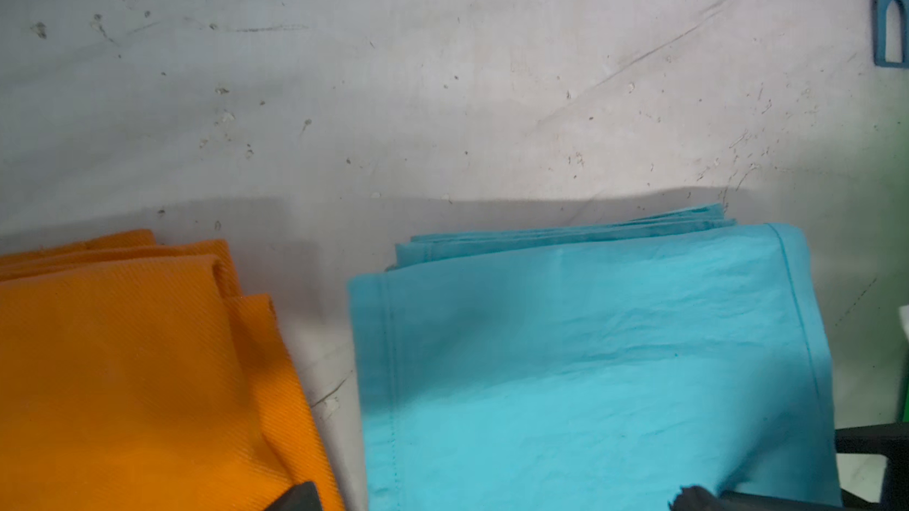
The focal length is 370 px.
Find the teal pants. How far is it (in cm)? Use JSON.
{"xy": [552, 402], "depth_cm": 16.6}
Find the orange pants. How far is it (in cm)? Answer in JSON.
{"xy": [128, 402], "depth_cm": 12.2}
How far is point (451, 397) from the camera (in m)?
0.157
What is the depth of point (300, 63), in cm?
17.1
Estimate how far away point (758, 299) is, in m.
0.191
